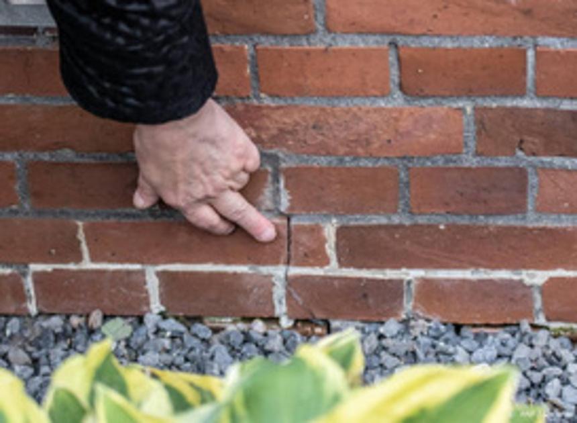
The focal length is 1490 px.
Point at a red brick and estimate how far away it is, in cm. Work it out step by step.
Location: (353, 130)
Endpoints: (233, 116), (462, 134)
Apparent span = sqrt((462 - 233)^2 + (134 - 116)^2) = 230 px
Real span: about 17.8 cm
Distance from the camera = focal length * real span / apparent span = 1490 * 17.8 / 230 = 115.3 cm
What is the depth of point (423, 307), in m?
1.242
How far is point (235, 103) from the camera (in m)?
1.152
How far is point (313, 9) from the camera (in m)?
1.108
